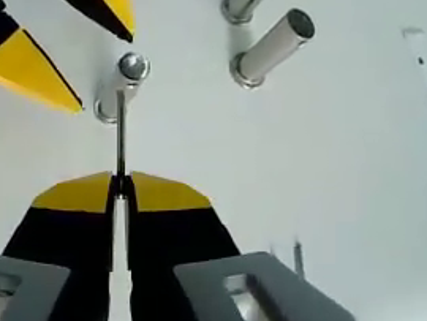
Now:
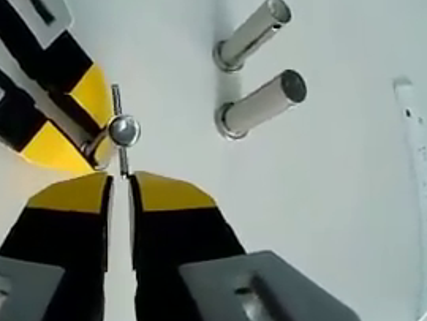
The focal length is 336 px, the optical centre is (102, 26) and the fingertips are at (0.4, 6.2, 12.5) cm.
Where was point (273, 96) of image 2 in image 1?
[283, 38]
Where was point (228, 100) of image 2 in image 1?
[240, 50]
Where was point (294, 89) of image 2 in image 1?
[302, 27]
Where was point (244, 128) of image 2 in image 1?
[259, 75]
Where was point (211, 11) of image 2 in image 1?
out of view
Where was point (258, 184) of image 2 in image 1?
[279, 132]
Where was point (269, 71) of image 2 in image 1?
[276, 15]
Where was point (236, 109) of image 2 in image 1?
[249, 57]
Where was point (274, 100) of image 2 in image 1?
[284, 41]
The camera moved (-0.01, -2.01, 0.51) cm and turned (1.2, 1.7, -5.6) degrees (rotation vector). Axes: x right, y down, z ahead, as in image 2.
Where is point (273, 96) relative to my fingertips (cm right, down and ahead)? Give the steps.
Same point in image 1: (283, 38)
Lens distortion: too large to triangulate
Estimated depth ≈ 15.7 cm
Right of the camera ≈ 9.0 cm
Down from the camera ≈ 3.7 cm
Offset = (right, down, depth) - fingertips = (9.0, 3.7, 15.7) - (0.4, 6.2, 12.5) = (8.6, -2.5, 3.2) cm
Between the fingers? no
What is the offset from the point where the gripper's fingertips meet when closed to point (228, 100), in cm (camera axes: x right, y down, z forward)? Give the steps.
Same point in image 1: (240, 50)
Lens distortion: too large to triangulate
Estimated depth ≈ 21.3 cm
Right of the camera ≈ 8.5 cm
Down from the camera ≈ 5.0 cm
Offset = (right, down, depth) - fingertips = (8.5, 5.0, 21.3) - (0.4, 6.2, 12.5) = (8.1, -1.2, 8.8) cm
Between the fingers? no
